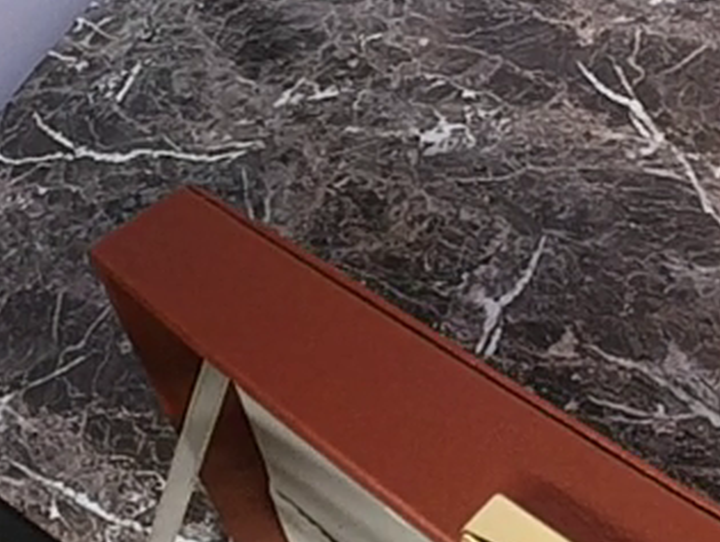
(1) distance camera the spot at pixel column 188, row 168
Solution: 496 mm
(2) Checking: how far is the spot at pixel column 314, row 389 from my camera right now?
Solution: 125 mm
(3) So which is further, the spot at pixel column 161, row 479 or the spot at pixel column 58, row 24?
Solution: The spot at pixel column 58, row 24
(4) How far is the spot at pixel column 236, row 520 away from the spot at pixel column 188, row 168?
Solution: 300 mm
